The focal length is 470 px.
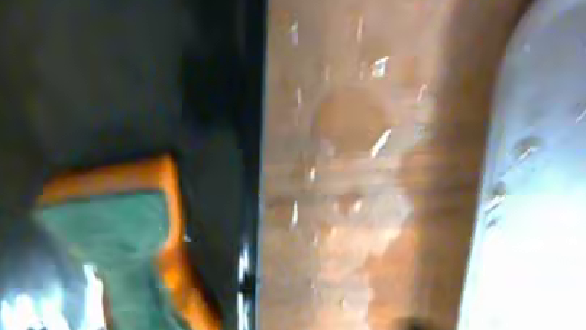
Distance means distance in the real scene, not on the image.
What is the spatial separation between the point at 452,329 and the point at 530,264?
4.8 centimetres

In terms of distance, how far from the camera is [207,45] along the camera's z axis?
0.610ft

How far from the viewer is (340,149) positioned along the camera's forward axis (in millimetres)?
205

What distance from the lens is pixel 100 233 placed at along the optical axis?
0.598ft

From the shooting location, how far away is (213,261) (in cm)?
21.8

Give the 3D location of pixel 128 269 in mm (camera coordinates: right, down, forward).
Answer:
(-70, 44, 190)

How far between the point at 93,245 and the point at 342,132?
0.114 meters

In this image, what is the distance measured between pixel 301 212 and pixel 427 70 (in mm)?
78

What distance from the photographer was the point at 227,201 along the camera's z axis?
20.8cm

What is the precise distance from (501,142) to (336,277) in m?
0.092

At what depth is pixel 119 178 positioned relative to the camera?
18.6 cm

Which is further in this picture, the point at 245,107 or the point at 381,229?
the point at 381,229

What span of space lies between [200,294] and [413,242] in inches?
3.98

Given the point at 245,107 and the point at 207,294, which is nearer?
the point at 245,107

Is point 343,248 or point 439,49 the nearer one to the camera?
point 439,49

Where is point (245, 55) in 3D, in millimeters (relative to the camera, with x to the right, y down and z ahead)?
(-20, -44, 188)

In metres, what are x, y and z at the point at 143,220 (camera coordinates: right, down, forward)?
(-0.059, 0.022, 0.181)

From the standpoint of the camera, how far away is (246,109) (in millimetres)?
196

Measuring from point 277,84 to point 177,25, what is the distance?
1.82 inches

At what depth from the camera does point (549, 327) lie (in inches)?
9.57

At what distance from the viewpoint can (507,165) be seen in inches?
8.36
